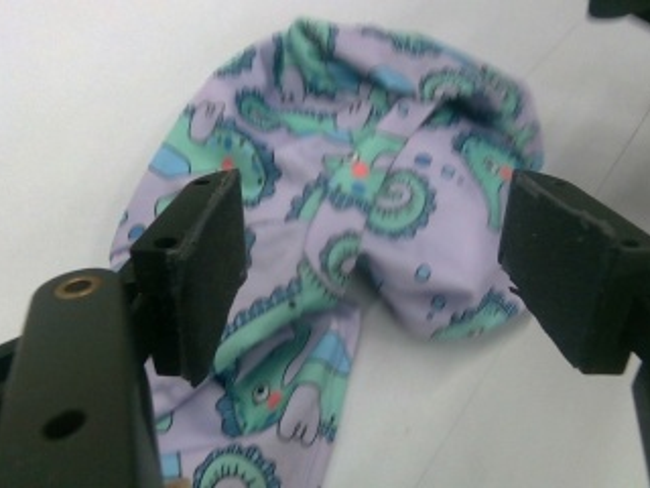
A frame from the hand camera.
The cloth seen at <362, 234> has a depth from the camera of 7 in.
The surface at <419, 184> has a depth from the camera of 8 in.
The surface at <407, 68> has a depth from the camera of 9 in.
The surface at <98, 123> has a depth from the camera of 10 in.
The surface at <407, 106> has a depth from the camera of 9 in.
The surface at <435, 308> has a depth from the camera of 8 in.
